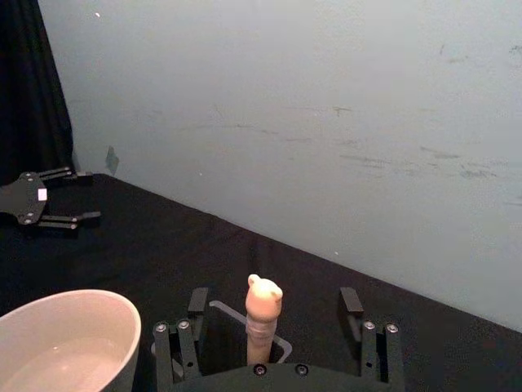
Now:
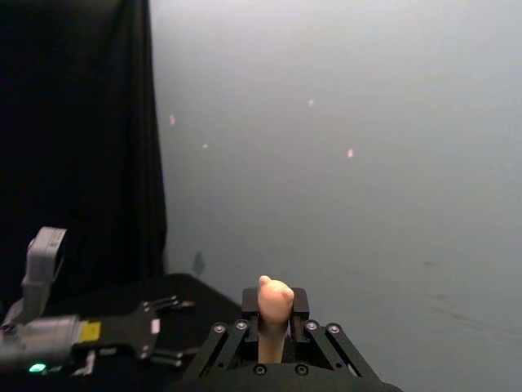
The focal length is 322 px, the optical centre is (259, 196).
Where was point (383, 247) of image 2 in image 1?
[296, 101]
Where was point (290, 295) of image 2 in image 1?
moved
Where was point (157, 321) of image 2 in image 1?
[44, 190]
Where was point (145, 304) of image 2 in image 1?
[28, 175]
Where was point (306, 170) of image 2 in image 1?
[214, 25]
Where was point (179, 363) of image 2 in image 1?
[74, 225]
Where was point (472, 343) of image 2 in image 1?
[375, 181]
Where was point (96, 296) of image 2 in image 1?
out of view
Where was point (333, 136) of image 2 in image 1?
out of view
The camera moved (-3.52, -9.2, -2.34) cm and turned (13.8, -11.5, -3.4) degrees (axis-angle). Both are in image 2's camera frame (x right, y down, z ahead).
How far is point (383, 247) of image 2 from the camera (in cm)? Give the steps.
Match in image 1: (296, 101)
Lens distortion: small
Corrected for the turn = (296, 101) rotated by (-13.8, 11.5, 3.4) degrees = (365, 183)
Disparity in y = 183 - 247 = -64 px
Pixels from centre = 183 - 196 = -13 px
Depth = (focal length · move down - pixels from centre · move ahead) / disparity = (322 · (-9.2) - (-13) · (-2.34)) / (-64) = (-2962.4 - 30.42) / (-64) = -2992.82 / (-64) = 46.8 cm
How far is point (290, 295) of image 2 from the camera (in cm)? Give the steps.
Match in image 1: it moved, so can't triangulate
Estimated depth ≈ 14.7 cm
